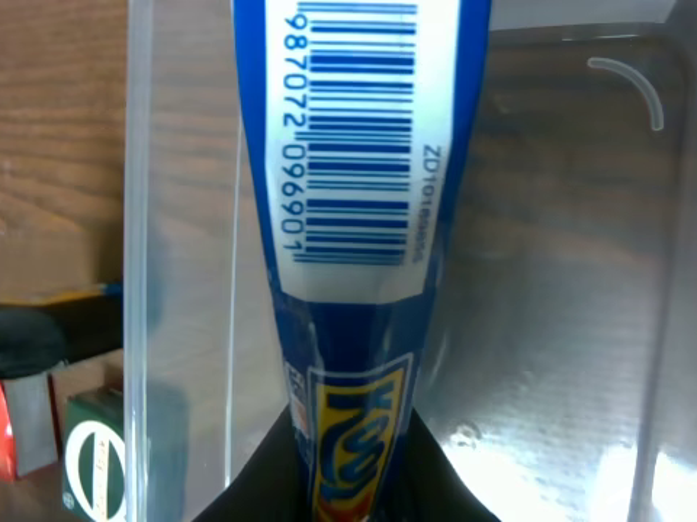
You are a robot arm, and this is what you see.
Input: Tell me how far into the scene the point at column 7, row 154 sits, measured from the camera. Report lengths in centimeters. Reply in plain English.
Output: The range from the camera to the point at column 7, row 154 is 28.2 cm.
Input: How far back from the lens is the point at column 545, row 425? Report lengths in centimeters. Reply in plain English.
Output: From where the picture was taken, the point at column 545, row 425 is about 16.8 cm away.
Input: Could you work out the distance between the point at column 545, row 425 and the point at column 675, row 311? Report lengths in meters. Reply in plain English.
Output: The distance from the point at column 545, row 425 to the point at column 675, row 311 is 0.058 m.
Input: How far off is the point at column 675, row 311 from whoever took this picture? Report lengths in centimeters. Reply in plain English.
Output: Along the camera's viewing axis, the point at column 675, row 311 is 14.8 cm out.
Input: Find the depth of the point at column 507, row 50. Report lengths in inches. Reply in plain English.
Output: The camera is separated from the point at column 507, row 50 by 6.3 in.
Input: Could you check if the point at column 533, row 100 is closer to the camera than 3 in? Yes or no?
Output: no
